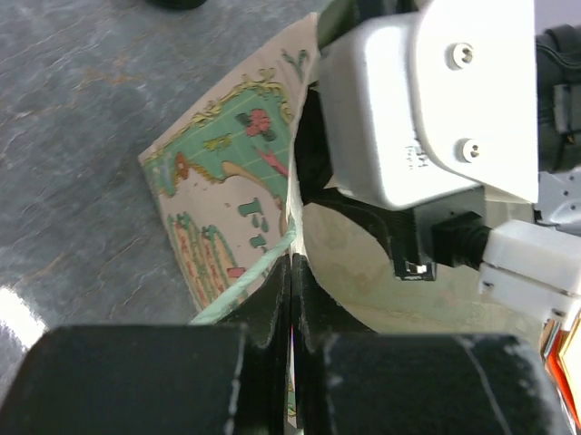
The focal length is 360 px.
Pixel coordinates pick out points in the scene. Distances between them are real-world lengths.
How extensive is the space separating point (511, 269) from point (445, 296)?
164 mm

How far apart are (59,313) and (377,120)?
0.32 m

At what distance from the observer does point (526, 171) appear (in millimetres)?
84

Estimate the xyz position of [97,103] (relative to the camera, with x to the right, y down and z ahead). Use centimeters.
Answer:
(-17.9, -10.4, 31.9)

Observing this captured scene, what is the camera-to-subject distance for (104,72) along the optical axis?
0.32 meters

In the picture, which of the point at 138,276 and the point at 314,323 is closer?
the point at 314,323

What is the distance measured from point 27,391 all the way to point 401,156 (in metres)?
0.07

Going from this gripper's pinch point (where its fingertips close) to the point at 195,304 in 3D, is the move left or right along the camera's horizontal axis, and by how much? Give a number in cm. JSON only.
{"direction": "left", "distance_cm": 9.7}

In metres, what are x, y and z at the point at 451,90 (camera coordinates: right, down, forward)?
(0.033, -0.027, 0.074)

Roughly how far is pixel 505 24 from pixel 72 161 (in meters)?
0.33

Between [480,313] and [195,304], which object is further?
[195,304]

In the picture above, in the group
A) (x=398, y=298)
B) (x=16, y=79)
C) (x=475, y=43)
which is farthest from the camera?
(x=16, y=79)

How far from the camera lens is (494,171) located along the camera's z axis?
8.1 cm

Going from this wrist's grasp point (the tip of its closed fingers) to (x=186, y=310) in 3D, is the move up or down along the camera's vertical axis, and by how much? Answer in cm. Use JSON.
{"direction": "down", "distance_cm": 7.2}

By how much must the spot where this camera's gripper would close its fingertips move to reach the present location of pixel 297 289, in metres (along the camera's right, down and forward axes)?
(0.002, 0.002, -0.046)

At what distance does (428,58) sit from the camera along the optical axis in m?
0.07

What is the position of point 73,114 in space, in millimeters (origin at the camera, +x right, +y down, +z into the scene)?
(-194, -91, 309)

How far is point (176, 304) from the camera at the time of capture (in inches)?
13.61

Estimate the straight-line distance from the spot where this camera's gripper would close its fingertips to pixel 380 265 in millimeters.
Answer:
161

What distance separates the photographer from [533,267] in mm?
69

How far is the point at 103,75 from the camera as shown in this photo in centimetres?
32.3

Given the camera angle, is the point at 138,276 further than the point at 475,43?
Yes

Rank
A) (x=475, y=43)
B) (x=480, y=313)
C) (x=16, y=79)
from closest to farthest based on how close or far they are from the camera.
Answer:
(x=475, y=43)
(x=480, y=313)
(x=16, y=79)

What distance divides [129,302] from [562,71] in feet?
1.12

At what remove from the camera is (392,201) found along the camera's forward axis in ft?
0.26

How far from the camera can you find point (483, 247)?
0.258 feet

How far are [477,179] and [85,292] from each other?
32.6 centimetres
